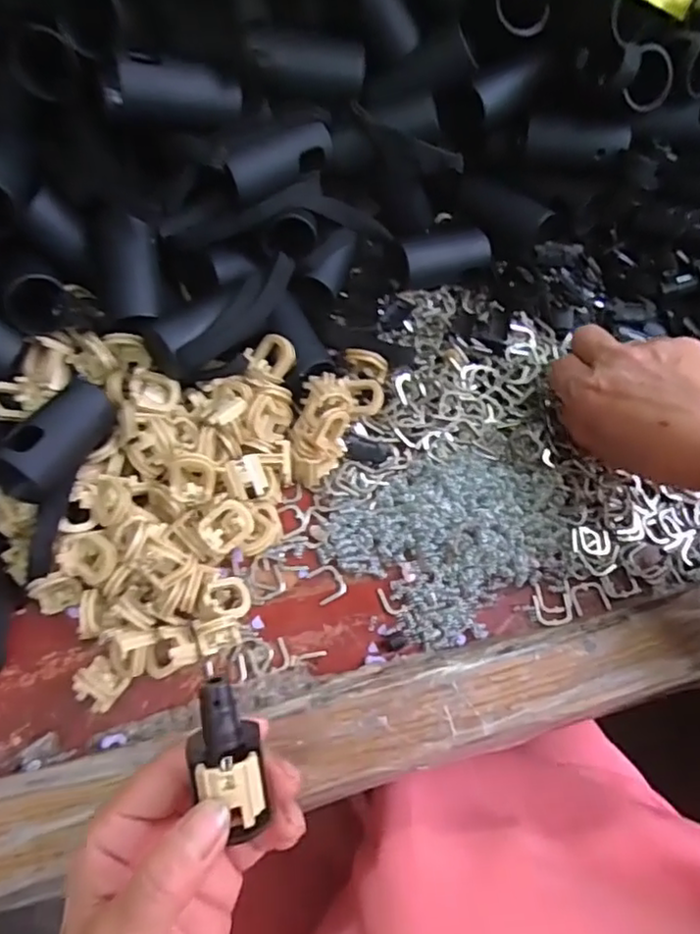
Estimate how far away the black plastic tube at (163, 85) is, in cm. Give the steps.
Endpoints: (101, 86), (242, 96)
True size ≈ 7.0 cm
Size in pixels = √((242 - 101)² + (96 - 86)²) = 141 px
Focal length ≈ 650 px
Depth = focal length × true size / size in pixels = 650 × 7.0 / 141 = 32.3 cm
